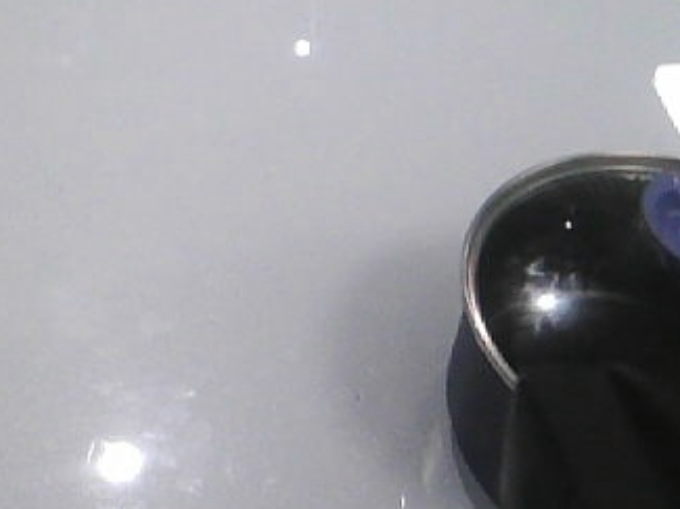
the spot at pixel x=231, y=166 camera range (inches):
22.9
the spot at pixel x=273, y=103 range from camera (inches):
24.4
farther-by the spot at pixel x=432, y=61 vs the spot at pixel x=82, y=390 (inches):
7.3
distance between the spot at pixel x=273, y=103 and the spot at pixel x=231, y=166 (inches):
2.4
nearer the camera, the spot at pixel x=114, y=415 or the spot at pixel x=227, y=89:
spot at pixel x=114, y=415
sensor-to-spot at pixel x=465, y=47 distance (inches):
26.4
distance from the spot at pixel x=114, y=415 to the spot at pixel x=82, y=390 (inches):
0.8
